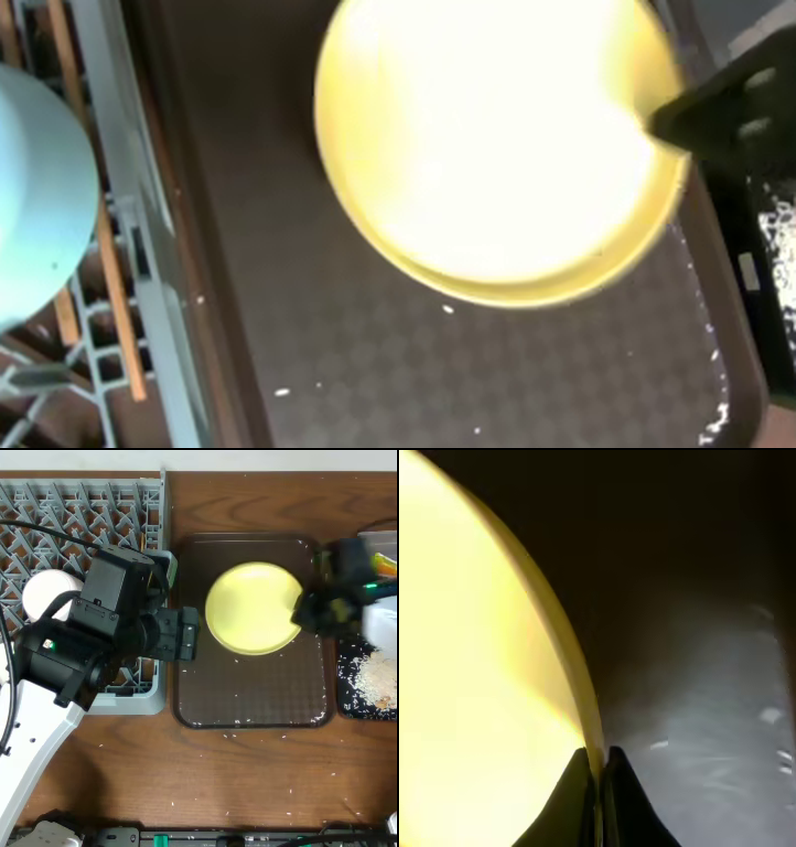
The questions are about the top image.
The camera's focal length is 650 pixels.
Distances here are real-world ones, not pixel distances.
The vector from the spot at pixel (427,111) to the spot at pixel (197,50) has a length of 12.7 cm.
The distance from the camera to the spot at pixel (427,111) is 34.4 cm.
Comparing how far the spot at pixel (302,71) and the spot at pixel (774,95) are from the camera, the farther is the spot at pixel (302,71).
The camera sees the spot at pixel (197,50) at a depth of 34.9 cm.
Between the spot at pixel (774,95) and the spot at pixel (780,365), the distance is 18.3 cm.
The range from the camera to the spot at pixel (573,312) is 37.5 cm.
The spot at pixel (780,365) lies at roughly 37.3 cm from the camera.
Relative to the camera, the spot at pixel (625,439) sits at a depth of 36.8 cm.
